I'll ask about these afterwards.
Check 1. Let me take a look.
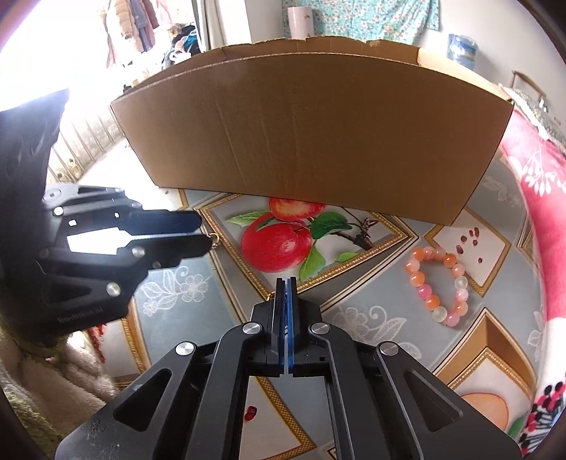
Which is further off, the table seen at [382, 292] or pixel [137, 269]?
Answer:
table seen at [382, 292]
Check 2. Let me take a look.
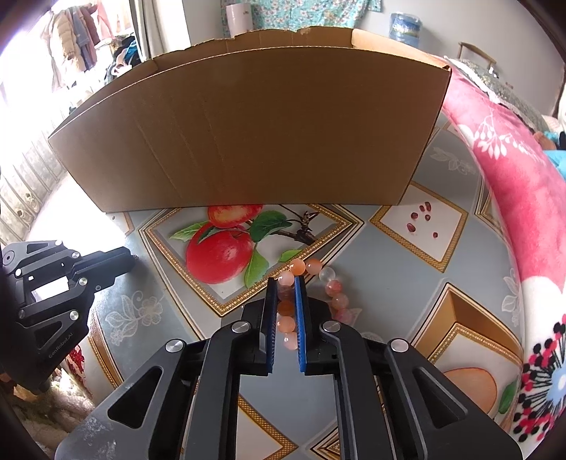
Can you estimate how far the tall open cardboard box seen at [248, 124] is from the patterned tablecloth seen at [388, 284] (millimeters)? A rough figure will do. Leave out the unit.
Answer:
126
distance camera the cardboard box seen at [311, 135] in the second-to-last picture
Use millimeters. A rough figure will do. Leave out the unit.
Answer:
118
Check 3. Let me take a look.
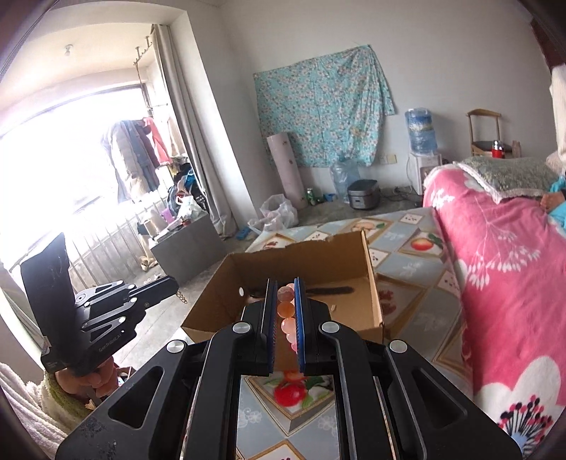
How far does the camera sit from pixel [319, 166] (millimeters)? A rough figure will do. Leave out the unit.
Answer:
2134
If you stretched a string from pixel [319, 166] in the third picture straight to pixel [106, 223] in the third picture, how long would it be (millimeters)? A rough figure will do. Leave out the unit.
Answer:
2449
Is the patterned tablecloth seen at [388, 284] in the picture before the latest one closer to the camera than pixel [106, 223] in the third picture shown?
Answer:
yes
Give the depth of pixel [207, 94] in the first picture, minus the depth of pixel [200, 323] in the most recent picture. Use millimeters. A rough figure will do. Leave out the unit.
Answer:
-213
